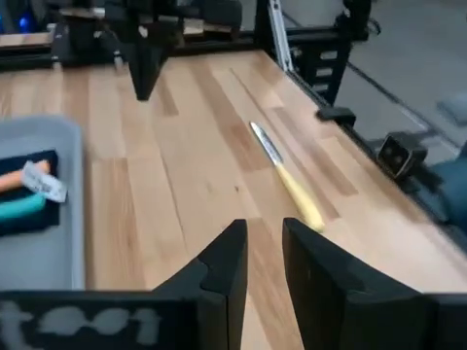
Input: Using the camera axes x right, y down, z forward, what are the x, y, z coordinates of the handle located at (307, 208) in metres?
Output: (0.077, 0.034, 0.354)
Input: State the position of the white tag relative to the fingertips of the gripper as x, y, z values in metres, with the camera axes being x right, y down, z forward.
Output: (-0.225, -0.015, 0.226)
